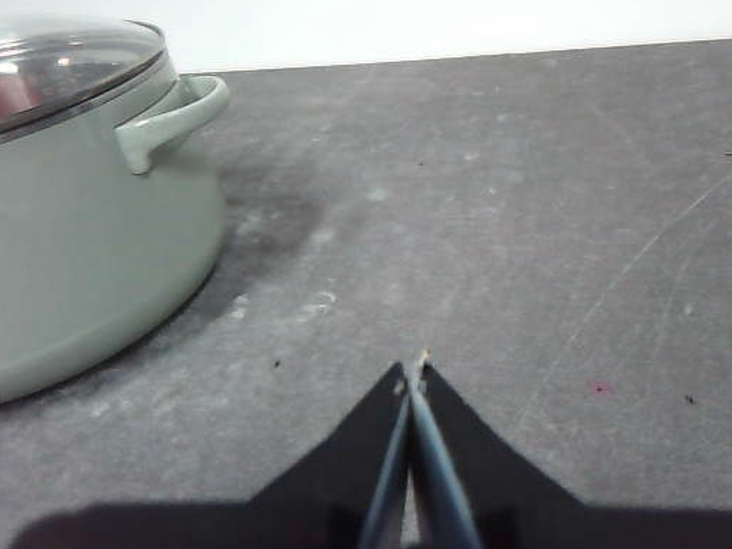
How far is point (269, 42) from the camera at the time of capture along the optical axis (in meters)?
0.803

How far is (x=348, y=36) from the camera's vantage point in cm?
77.3

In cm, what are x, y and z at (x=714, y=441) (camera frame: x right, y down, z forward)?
(13.8, 6.7, 25.3)

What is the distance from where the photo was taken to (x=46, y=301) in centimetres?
30.5

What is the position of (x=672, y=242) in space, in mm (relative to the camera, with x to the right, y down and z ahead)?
(178, -19, 368)

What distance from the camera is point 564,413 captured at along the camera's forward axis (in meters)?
0.277

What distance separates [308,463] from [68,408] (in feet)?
0.933

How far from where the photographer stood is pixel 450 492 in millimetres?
85

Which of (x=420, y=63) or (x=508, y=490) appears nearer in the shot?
(x=508, y=490)

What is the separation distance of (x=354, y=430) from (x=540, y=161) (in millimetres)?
424

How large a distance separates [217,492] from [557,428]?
5.65 inches

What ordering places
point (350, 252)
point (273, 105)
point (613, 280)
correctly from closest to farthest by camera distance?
point (613, 280)
point (350, 252)
point (273, 105)

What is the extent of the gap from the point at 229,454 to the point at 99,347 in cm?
9.2

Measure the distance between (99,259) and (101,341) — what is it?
0.043 metres

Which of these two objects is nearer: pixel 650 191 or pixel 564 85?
pixel 650 191

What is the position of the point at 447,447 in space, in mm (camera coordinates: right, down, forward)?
(12, 25, 93)

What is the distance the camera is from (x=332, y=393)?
1.024ft

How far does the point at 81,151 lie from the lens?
0.976 feet

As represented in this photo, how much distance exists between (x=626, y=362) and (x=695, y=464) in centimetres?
6.0

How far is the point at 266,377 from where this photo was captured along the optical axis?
13.00 inches

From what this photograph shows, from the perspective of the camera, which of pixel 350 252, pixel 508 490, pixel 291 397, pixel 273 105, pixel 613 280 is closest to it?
pixel 508 490

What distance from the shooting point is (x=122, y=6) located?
0.825 metres

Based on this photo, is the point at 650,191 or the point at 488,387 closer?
the point at 488,387
